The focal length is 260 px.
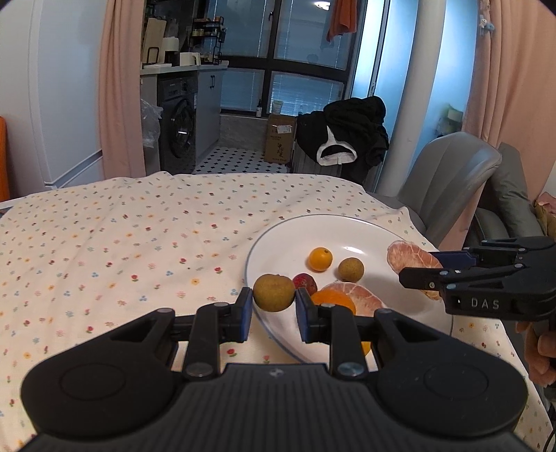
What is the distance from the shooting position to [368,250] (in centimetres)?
29.0

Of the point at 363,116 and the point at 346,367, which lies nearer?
the point at 346,367

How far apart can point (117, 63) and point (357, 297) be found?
1.176 meters

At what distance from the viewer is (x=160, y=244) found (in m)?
0.271

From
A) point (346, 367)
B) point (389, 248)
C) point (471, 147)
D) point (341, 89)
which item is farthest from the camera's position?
point (341, 89)

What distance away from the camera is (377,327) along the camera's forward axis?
0.087 meters

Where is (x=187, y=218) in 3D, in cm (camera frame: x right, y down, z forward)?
(-11.3, -1.8, 32.0)

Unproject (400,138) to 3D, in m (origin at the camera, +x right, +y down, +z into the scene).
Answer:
(0.586, -0.442, 1.060)

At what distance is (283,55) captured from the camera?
2.135m

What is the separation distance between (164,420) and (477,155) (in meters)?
1.084

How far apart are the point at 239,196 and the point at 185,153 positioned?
1.620m

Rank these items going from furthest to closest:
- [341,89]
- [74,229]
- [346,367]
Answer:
[341,89] > [74,229] > [346,367]

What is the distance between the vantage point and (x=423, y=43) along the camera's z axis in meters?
0.774

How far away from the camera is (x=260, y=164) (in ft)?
7.691

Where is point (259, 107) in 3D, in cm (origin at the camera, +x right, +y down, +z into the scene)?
(-16.6, -128.8, 243.7)

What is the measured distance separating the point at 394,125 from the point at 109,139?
131.8 cm

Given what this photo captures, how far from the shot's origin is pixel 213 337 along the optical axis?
0.254 ft

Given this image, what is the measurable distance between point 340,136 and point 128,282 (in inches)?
40.96

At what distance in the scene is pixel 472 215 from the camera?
0.955m

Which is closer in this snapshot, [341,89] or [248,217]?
[248,217]

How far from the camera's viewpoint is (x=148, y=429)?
1.42 inches

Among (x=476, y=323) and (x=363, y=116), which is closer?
(x=476, y=323)

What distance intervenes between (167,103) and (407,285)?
1.607m
